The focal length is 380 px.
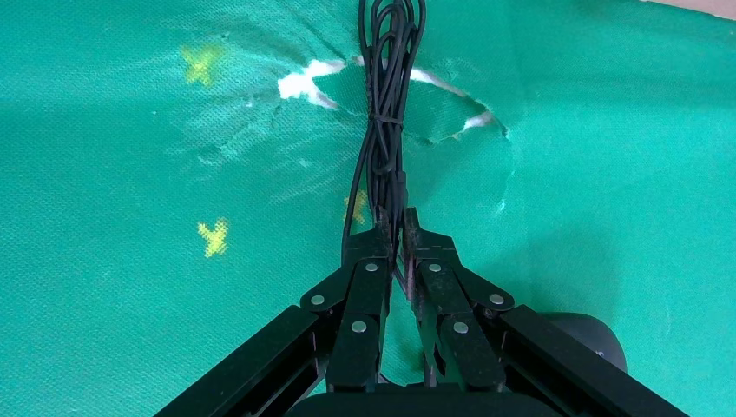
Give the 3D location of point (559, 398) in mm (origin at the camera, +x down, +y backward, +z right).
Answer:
(40, -80, 40)

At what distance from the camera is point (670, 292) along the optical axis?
0.20 metres

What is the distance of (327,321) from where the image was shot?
0.319 ft

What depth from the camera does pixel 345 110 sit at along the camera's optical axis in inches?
5.97

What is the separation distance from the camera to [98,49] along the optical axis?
0.423ft

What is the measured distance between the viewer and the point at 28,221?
0.12 m

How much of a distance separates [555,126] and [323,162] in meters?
0.11

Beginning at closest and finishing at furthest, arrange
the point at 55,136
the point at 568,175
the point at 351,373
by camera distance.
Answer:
the point at 351,373 → the point at 55,136 → the point at 568,175

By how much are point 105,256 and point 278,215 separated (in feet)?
0.19

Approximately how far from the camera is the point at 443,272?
0.11 m

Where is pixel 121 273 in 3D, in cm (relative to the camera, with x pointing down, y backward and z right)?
(2.1, -12.8, -8.5)

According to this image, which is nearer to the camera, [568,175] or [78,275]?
[78,275]

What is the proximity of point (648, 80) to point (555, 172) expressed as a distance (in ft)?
0.26

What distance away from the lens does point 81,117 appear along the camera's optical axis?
12.7 cm

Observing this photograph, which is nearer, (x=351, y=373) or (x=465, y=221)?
(x=351, y=373)

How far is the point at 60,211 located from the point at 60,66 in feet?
0.16

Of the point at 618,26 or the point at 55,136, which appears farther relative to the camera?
the point at 618,26

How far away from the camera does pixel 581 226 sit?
181 mm

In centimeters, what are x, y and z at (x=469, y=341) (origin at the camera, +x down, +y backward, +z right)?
(2.8, -8.2, 2.1)

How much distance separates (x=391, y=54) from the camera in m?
0.14

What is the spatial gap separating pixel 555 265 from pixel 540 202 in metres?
0.03

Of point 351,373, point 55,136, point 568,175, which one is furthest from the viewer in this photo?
point 568,175

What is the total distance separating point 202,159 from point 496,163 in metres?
0.12
